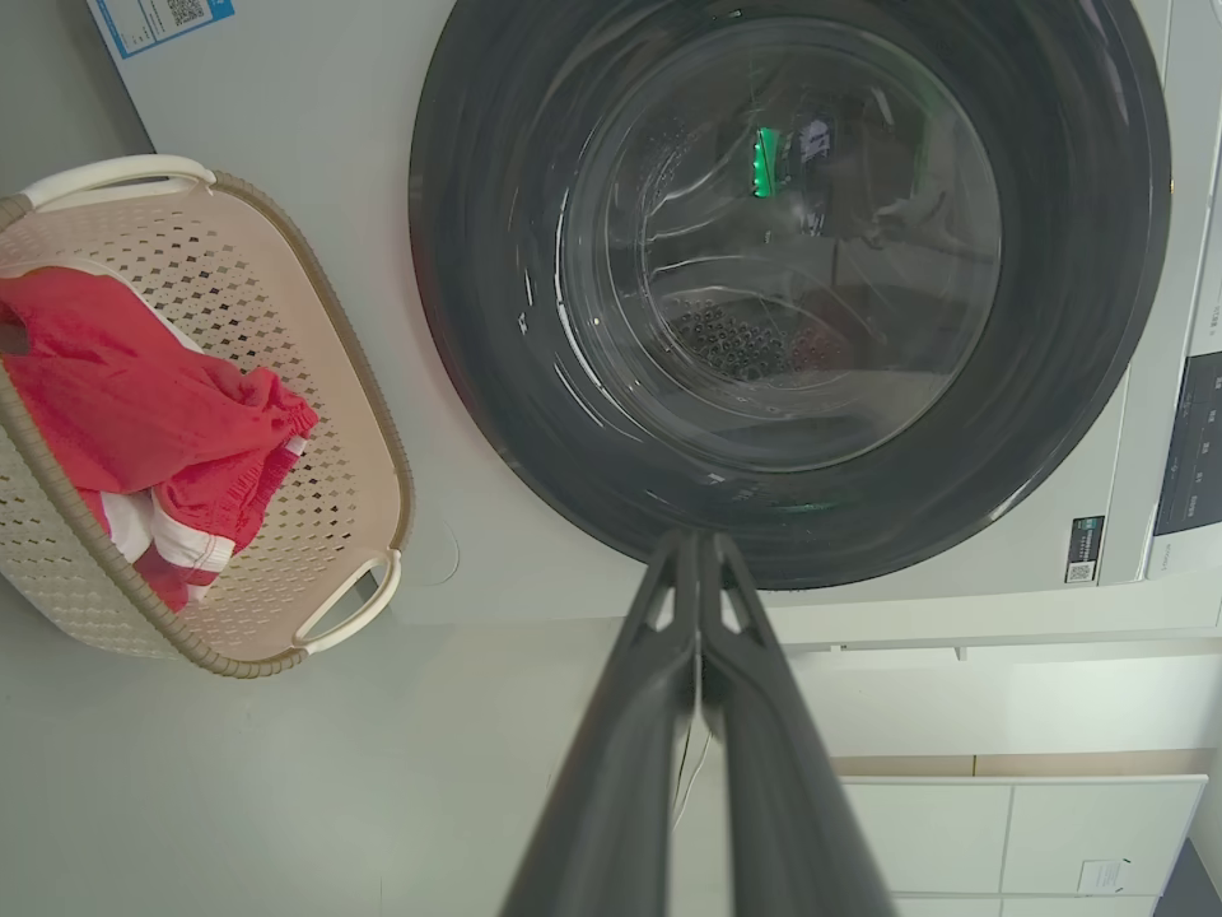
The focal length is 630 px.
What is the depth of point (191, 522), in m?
0.351
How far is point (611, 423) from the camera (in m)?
0.453
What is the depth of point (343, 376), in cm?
46.3
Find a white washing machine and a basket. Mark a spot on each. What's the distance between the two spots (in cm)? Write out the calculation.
White washing machine: at (829, 278), depth ≈ 44.4 cm
Basket: at (183, 233), depth ≈ 38.6 cm
Difference in the image plane ≈ 41.7 cm
Depth difference = 44.4 − 38.6 = 5.8 cm
Distance = √(difference in the image plane² + depth difference²) = √(41.7² + 5.8²) = 42.1 cm
